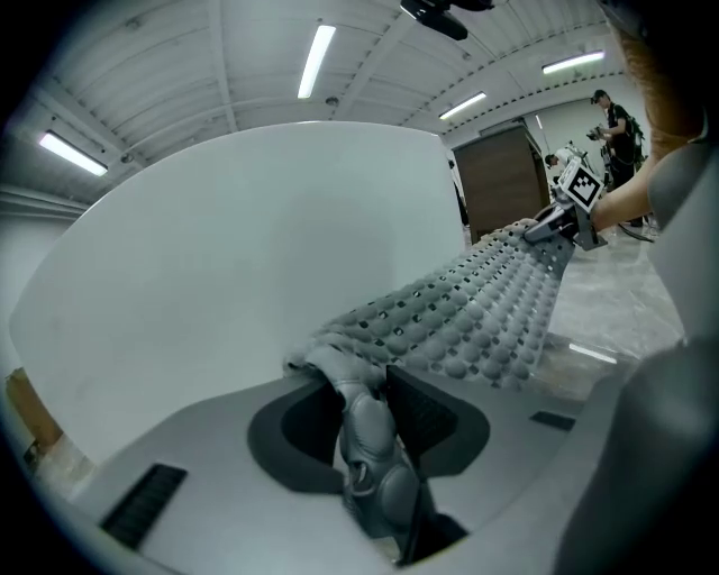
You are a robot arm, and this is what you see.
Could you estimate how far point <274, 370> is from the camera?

24.7 cm

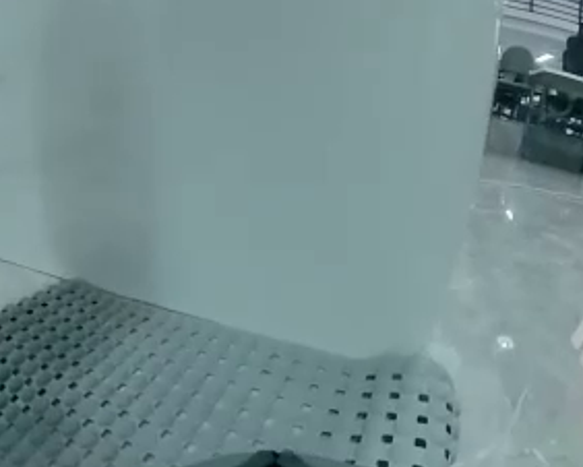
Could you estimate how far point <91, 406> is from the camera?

24.9 cm

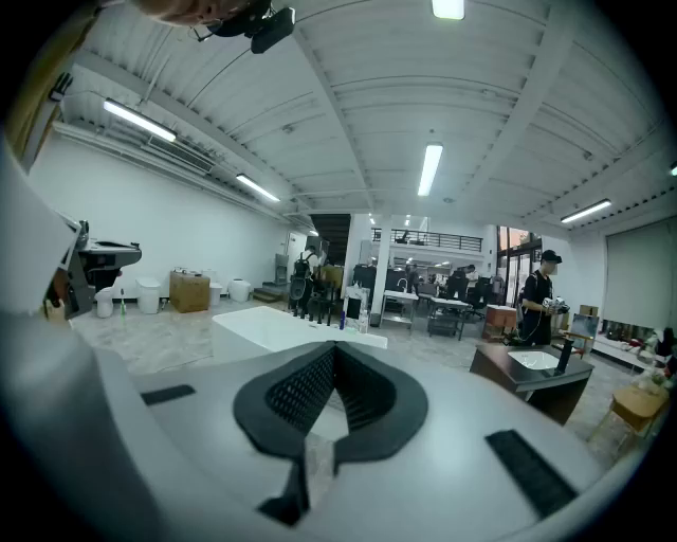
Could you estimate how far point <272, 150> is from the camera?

214.3 cm

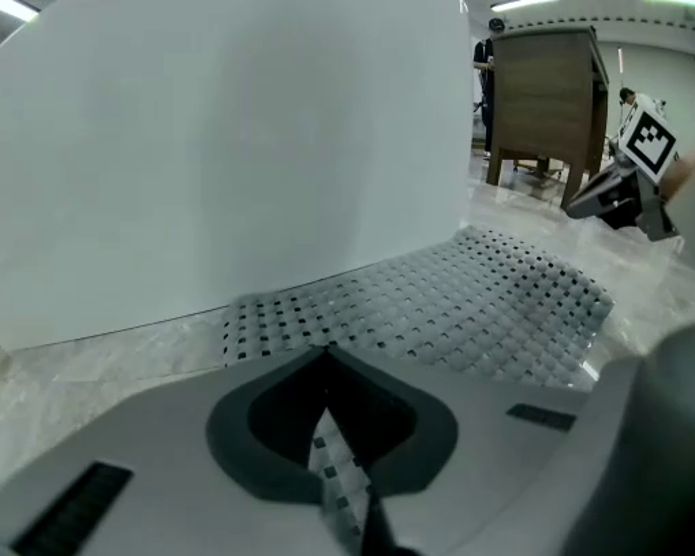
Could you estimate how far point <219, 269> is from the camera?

27.8 cm

